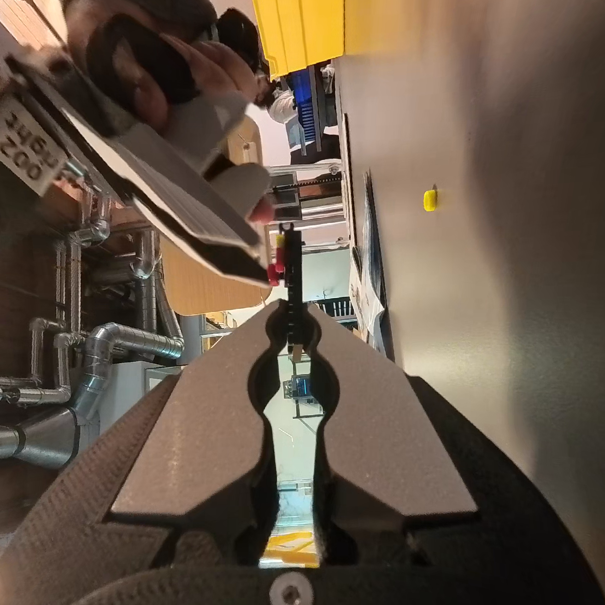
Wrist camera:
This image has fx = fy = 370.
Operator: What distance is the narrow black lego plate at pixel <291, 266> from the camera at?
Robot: Roughly 13.8 centimetres.
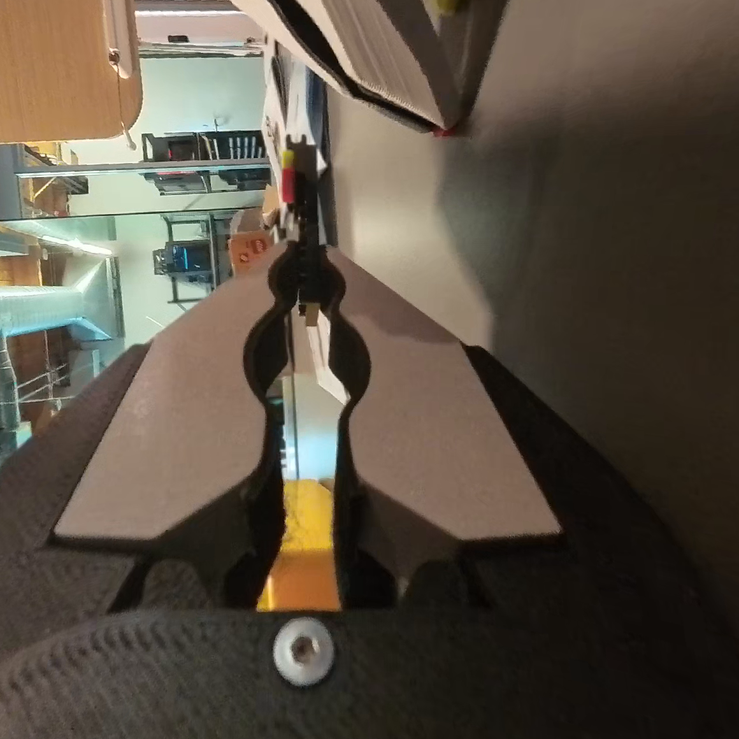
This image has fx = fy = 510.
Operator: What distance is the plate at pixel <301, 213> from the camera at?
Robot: Roughly 12.8 centimetres.
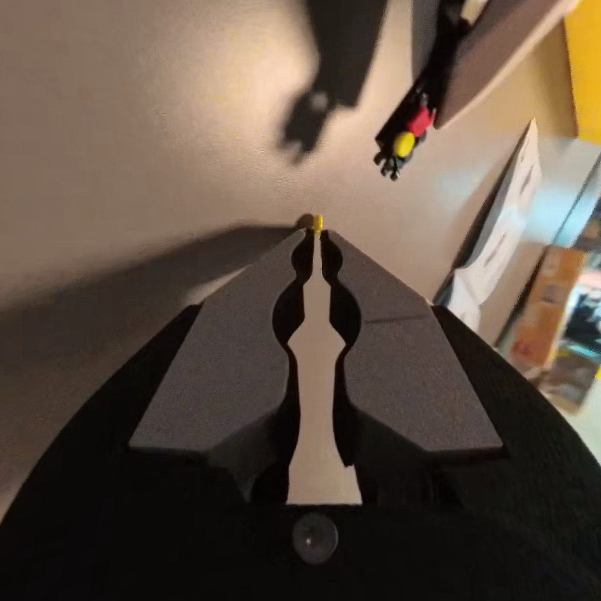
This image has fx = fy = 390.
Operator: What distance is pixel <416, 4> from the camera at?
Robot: Roughly 11.9 centimetres.
